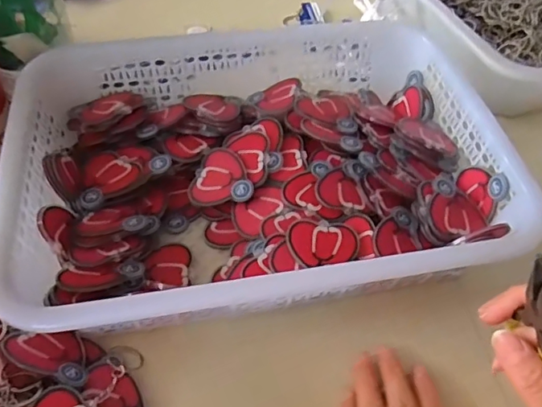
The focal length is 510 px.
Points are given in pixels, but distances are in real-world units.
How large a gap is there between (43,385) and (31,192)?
134mm

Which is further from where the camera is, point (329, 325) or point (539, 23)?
point (539, 23)

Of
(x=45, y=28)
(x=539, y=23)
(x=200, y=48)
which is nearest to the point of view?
(x=45, y=28)

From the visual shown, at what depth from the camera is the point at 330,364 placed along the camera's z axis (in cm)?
34.5

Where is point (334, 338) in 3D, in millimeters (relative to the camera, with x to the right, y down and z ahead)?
(45, 95, 361)

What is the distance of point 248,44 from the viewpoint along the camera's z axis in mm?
507

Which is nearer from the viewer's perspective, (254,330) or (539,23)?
(254,330)

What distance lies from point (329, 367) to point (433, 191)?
14.6cm

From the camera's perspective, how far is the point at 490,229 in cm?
33.7

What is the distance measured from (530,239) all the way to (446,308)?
85 millimetres

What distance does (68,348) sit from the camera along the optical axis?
0.336 meters

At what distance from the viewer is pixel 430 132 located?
423 millimetres

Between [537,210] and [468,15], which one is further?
[468,15]

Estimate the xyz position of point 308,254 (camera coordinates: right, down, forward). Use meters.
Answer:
(0.027, 0.037, 0.369)

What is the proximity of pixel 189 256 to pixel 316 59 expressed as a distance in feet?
0.901

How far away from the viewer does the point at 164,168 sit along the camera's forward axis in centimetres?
42.1

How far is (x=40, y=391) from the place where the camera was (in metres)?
0.308

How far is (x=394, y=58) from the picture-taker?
483mm

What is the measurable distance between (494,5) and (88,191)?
0.473 meters

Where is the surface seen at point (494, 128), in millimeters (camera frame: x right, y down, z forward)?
(168, -57, 382)

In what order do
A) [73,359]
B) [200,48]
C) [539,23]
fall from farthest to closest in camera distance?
[539,23]
[200,48]
[73,359]

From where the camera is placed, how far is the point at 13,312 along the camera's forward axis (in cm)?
28.8

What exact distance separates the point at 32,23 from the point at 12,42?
2.2 centimetres
